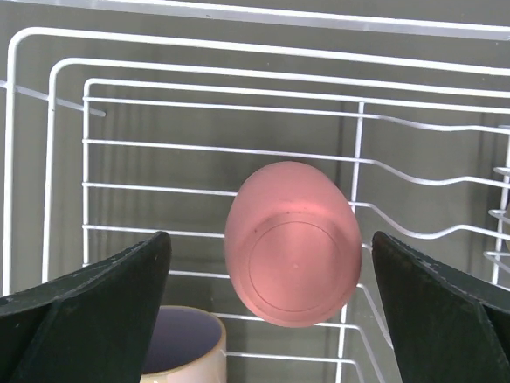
> Is the beige-olive handled mug at <185, 366> right of the gripper or left of it?
(a) right
(b) left
b
> Tool tip moves 21 centimetres along its heading. Still short of the dish rack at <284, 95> afterwards?
(a) Yes
(b) No
b
> lateral delta fingertips to the pale peach pearly mug at <293, 237>
Right by 1 centimetre.
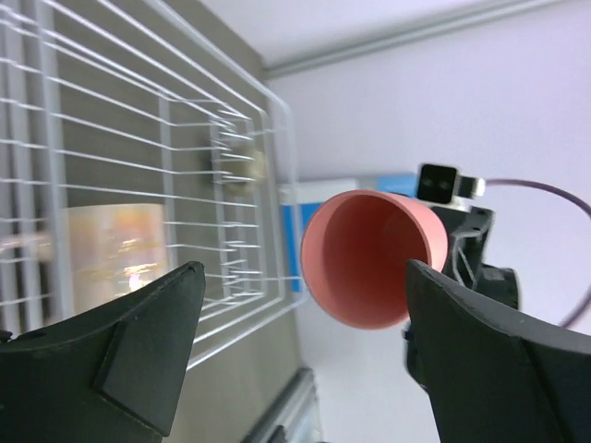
> Is the beige-olive handled mug right of the gripper or left of it?
(a) right
(b) left
b
> Tool tip moves 3 centimetres along its heading. Still short of the beige-olive handled mug afterwards?
(a) No
(b) Yes
b
> lateral delta fingertips to the dish rack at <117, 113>
(a) left by 20 centimetres
(b) right by 20 centimetres
a
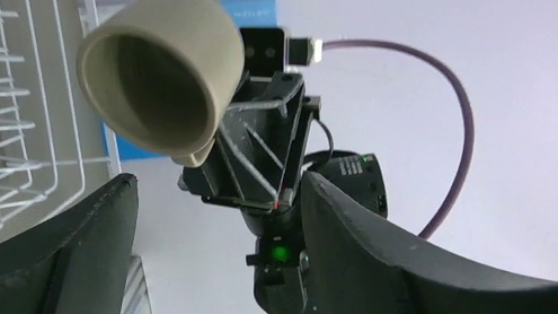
> Is the beige-olive handled mug right of the gripper or left of it?
(a) right
(b) left
b
> Tool tip moves 18 centimetres along its heading. Still short of the beige-olive handled mug afterwards?
(a) No
(b) Yes
a
